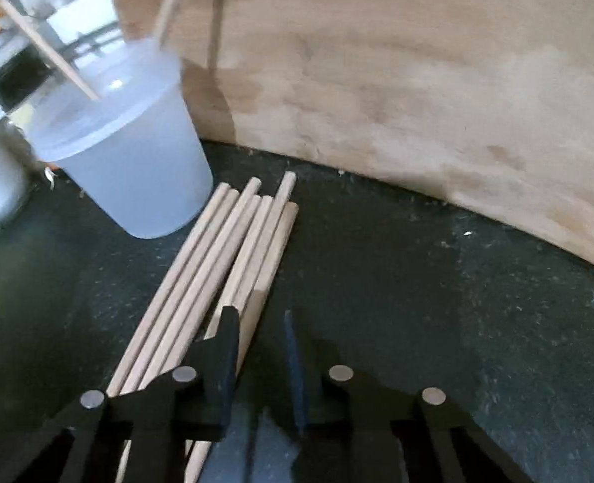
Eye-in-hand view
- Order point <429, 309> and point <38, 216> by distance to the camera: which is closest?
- point <429, 309>
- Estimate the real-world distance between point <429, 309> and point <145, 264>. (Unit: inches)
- 6.6 inches
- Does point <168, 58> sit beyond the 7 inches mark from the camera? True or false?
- false
